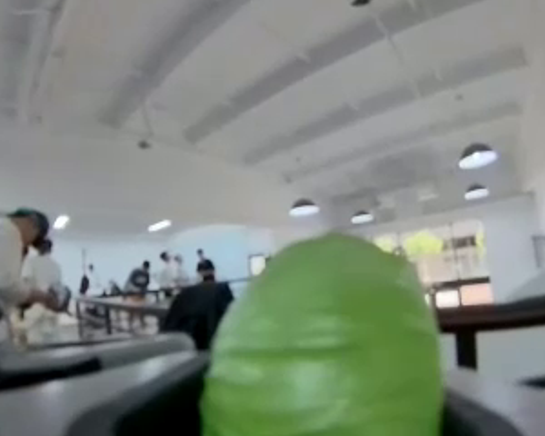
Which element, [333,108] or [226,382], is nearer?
[226,382]

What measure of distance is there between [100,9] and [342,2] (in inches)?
91.47

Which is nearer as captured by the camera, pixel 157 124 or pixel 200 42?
pixel 200 42

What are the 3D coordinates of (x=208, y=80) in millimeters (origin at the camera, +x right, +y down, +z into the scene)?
(-861, -1806, 3373)

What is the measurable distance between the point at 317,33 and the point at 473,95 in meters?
2.639

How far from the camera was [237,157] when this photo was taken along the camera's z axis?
17.566ft

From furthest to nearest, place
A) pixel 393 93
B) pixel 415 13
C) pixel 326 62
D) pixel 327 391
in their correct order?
pixel 393 93
pixel 326 62
pixel 415 13
pixel 327 391

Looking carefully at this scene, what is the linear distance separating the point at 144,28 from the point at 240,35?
1.004m

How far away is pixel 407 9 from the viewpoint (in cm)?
235.6

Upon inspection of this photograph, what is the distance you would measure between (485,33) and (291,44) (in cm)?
240.2

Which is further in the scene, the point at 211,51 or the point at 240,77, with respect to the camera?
the point at 240,77

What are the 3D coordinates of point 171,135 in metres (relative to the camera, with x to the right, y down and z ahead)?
(-1.760, -1.440, 4.551)

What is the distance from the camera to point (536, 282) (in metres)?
1.359

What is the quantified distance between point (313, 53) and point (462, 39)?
186.7cm

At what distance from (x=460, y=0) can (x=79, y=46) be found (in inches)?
154.26

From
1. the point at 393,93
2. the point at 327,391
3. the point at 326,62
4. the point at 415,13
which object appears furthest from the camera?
the point at 393,93

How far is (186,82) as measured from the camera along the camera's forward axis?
3.318m

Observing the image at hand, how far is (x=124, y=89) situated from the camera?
123.55 inches

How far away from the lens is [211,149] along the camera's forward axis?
16.692 ft

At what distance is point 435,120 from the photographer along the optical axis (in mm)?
4207

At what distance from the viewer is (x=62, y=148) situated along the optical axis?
140.19 inches

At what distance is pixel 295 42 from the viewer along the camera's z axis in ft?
9.540

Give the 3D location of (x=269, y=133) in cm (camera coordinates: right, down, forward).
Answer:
(-5.7, -152.8, 482.8)
